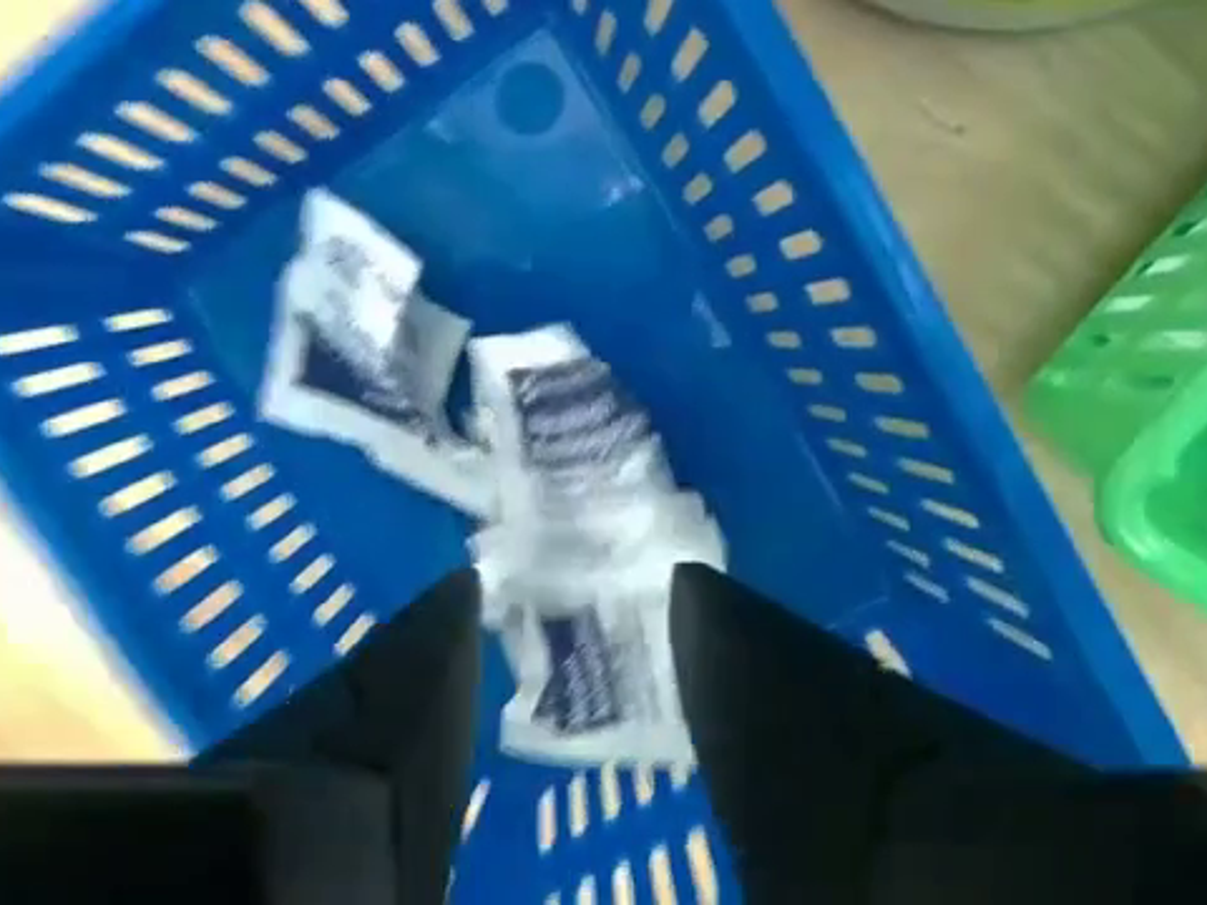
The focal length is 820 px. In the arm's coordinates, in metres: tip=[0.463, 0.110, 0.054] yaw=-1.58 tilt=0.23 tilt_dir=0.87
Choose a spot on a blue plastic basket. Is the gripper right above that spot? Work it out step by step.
Blue plastic basket: pixel (587, 142)
Where the gripper would land: (588, 527)
Offset right in the picture ≈ -0.004 m
Offset up in the picture ≈ 0.064 m
Picture right, in the arm's axes = (cos(yaw), sin(yaw)) = (cos(-1.58), sin(-1.58)) = (-0.009, -1.000)
Picture up, in the arm's axes = (-sin(yaw), cos(yaw)) = (1.000, -0.009)
Move = offset right × picture right + offset up × picture up = -0.004 × (-0.009, -1.000) + 0.064 × (1.000, -0.009) = (0.064, 0.003) m
New position = tip + move = (0.463, 0.110) + (0.064, 0.003) = (0.527, 0.113) m
Distance to move = √(0.064² + 0.003²) = 0.064 m
Lined up (within 0.02 m)? 0.064 ≥ 0.02, so no
